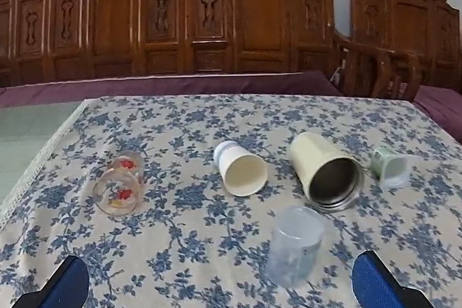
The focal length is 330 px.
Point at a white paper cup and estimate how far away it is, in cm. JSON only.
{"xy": [242, 169], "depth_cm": 50.1}
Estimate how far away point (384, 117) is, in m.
0.80
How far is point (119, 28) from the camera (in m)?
1.44
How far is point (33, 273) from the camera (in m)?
0.36
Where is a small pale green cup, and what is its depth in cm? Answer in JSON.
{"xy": [389, 167], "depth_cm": 51.6}
